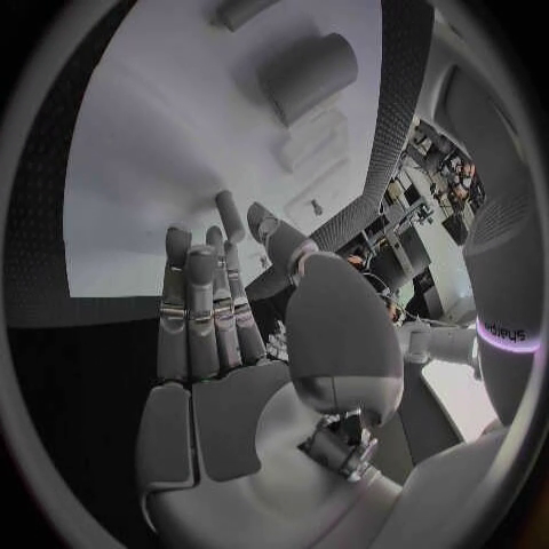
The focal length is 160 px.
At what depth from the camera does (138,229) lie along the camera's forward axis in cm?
11.5

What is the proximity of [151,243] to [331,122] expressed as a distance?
212mm

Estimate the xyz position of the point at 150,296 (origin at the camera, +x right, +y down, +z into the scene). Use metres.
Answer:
(-0.209, 0.033, 0.217)

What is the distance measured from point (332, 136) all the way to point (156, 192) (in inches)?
6.96

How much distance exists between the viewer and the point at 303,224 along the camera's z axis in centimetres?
29.1

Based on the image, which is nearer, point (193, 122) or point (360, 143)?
point (193, 122)

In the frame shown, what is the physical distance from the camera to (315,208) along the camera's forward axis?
0.720 feet

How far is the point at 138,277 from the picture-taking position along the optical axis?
0.534 ft

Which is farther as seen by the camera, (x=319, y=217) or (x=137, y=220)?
(x=319, y=217)

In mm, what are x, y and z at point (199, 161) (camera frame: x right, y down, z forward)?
(-58, -74, 105)

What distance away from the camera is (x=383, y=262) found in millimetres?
1113

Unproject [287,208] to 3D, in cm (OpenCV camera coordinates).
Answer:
(2.6, -7.8, 22.1)

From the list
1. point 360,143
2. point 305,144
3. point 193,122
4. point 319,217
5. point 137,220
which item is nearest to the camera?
point 193,122

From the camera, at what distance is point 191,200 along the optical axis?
0.431ft

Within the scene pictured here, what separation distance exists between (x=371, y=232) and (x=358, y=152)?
123.0 centimetres

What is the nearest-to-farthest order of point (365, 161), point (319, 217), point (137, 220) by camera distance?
1. point (137, 220)
2. point (365, 161)
3. point (319, 217)

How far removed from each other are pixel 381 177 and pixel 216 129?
1.270 feet

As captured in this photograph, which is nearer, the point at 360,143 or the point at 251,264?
the point at 360,143

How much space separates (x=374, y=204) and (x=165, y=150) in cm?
56.5

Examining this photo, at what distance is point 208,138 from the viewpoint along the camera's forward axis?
0.094 metres

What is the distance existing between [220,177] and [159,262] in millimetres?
121

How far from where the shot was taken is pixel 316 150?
0.147 metres

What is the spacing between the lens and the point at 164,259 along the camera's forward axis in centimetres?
17.2
